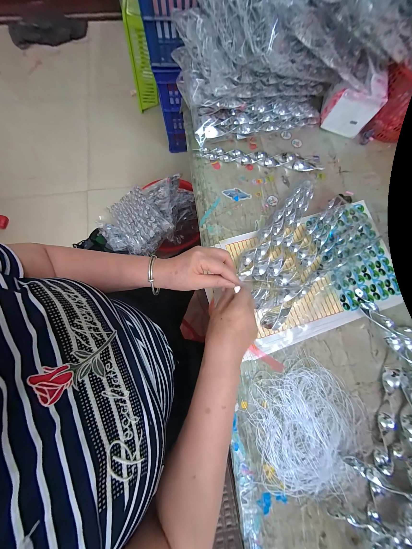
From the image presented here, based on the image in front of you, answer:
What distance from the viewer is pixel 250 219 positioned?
38.9 centimetres

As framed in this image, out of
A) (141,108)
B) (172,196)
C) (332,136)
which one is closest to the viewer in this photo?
(332,136)

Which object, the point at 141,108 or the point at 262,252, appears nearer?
the point at 262,252

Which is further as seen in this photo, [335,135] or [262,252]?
[335,135]

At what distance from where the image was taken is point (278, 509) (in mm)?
282

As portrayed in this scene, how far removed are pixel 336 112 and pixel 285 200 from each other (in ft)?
0.846

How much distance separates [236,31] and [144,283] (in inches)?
18.15

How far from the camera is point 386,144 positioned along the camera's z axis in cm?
45.2

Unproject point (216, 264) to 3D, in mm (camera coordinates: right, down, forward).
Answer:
(15, -14, 253)

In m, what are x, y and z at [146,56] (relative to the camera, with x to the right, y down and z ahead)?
(-0.386, -1.410, 1.136)

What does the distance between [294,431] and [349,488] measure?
11.9cm

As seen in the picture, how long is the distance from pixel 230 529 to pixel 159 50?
1.727 m

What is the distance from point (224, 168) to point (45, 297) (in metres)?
0.419

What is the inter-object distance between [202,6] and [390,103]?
0.438m

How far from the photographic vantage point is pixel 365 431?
12.08 inches

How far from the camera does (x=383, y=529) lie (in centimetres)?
26.9

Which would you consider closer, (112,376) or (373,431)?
(112,376)

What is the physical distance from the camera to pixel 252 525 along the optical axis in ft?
0.900

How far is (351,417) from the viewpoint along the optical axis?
1.018 ft

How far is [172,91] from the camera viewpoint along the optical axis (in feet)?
3.028

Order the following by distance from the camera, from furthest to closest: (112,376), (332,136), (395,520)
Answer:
(332,136)
(395,520)
(112,376)

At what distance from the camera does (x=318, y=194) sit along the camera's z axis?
0.396m

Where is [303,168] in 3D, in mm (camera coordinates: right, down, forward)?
(224, -243, 403)
